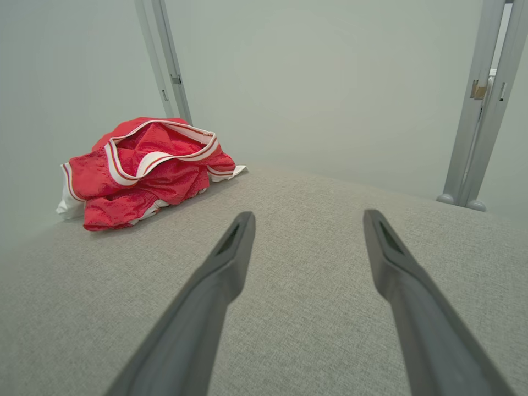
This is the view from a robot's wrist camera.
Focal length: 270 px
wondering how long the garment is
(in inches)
10.4 inches
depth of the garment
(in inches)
14.2 inches
